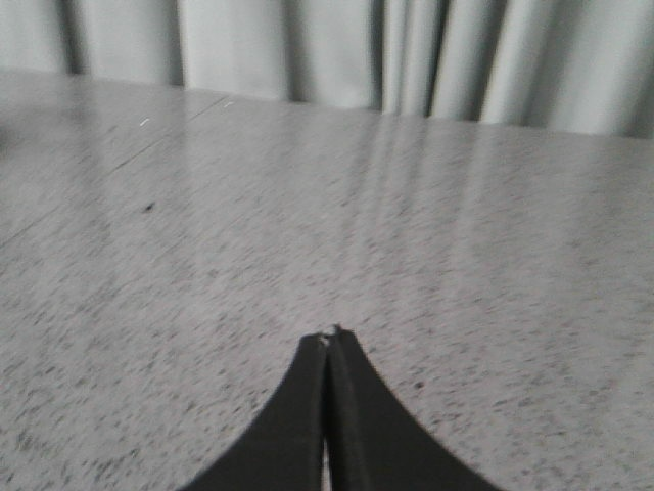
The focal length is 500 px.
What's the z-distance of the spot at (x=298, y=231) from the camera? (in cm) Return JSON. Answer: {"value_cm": 32.0}
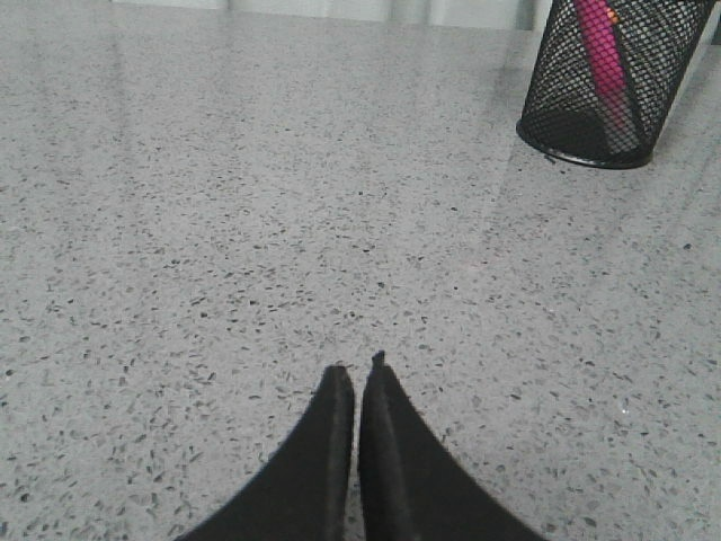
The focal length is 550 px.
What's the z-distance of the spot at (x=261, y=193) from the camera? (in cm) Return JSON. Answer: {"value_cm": 26.4}
